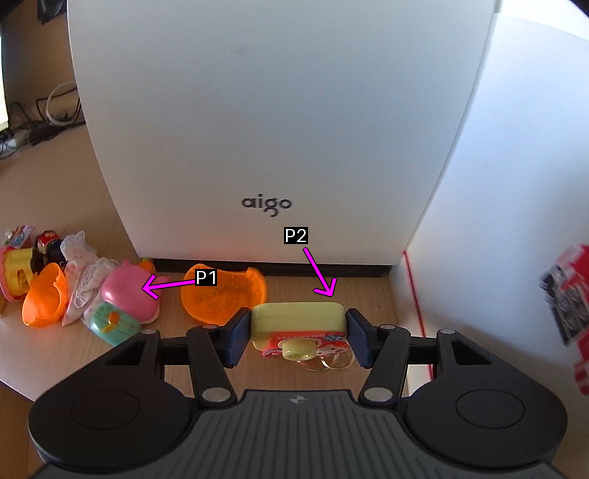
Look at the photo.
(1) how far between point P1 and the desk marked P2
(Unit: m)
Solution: 0.148
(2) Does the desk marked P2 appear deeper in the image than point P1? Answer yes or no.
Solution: Yes
